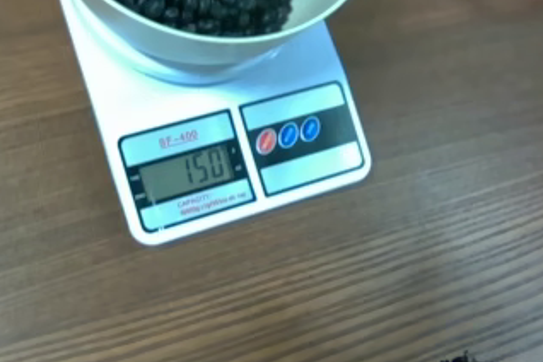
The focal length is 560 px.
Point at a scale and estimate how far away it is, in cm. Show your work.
Position in the image: (236, 140)
Edges: (94, 112), (330, 39)
Size in the image = √((330 − 94)² + (112 − 39)²) = 247 px
Real size ≈ 15.0 cm
Distance = focal length × real size / size in the image = 560 × 15.0 / 247 = 34.0 cm
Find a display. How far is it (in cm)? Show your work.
Position in the image: (175, 178)
Edges: (143, 186), (228, 161)
Size in the image = √((228 − 143)² + (186 − 161)²) = 89 px
Real size ≈ 5.0 cm
Distance = focal length × real size / size in the image = 560 × 5.0 / 89 = 31.5 cm
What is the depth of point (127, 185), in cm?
30.3
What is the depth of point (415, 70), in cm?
37.5
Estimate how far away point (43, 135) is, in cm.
32.0
